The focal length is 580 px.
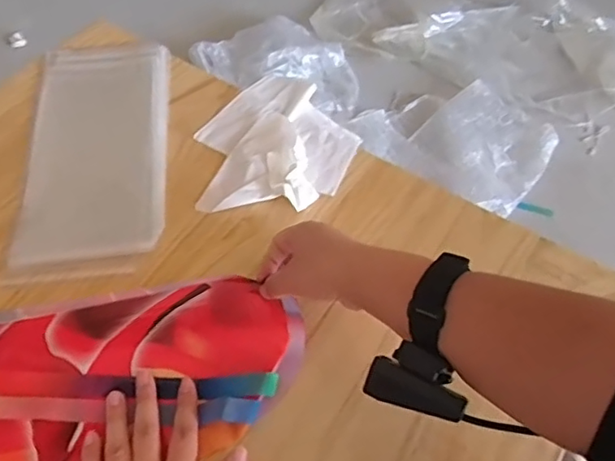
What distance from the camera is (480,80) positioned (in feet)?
4.617

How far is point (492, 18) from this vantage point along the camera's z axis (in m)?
1.611

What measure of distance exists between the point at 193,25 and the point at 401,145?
2.546 feet

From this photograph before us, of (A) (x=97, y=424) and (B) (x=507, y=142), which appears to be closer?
(A) (x=97, y=424)

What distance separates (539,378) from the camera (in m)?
0.355

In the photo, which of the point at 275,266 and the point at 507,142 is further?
the point at 507,142

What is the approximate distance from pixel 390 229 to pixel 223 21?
1.289 meters

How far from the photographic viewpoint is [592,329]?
33.1 centimetres

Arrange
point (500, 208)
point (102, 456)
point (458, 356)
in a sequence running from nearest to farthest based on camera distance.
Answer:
point (458, 356), point (102, 456), point (500, 208)

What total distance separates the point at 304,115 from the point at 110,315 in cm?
34.1

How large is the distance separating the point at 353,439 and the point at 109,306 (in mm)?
258

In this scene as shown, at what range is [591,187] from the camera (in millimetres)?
1331

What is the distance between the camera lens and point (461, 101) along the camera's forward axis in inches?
54.74

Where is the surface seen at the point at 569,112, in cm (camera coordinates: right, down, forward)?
(62.7, -28.4, 140.2)

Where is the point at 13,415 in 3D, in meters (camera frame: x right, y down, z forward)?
(-0.253, 0.159, 0.505)

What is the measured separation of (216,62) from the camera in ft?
4.807

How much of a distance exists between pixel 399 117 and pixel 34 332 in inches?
42.99

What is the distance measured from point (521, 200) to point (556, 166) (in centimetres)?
16.7

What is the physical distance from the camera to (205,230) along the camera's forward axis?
62.4cm

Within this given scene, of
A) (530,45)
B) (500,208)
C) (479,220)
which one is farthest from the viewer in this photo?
(530,45)

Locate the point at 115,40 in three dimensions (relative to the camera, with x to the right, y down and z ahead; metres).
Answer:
(-0.264, -0.261, 0.806)

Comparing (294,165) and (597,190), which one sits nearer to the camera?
(294,165)

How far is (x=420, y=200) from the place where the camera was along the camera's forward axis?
0.651m
